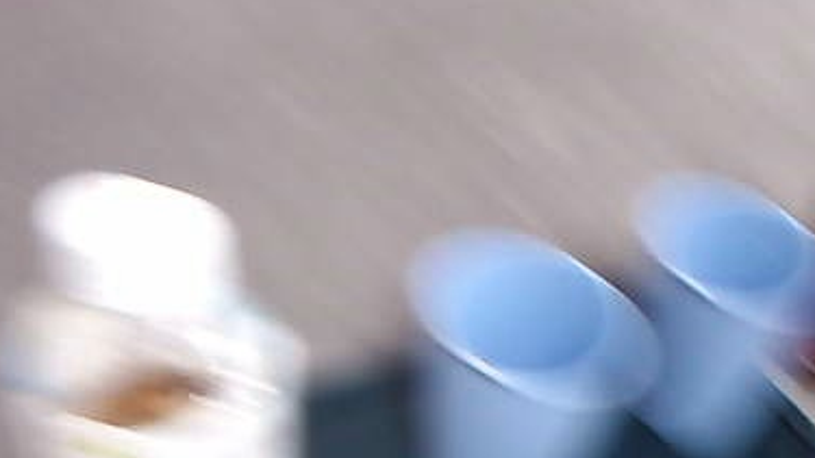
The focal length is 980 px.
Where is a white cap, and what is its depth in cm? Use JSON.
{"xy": [133, 246], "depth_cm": 23.4}
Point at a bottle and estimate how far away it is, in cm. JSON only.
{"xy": [148, 378], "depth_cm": 25.4}
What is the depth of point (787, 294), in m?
0.47
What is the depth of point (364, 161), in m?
0.61
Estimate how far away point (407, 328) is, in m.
0.52
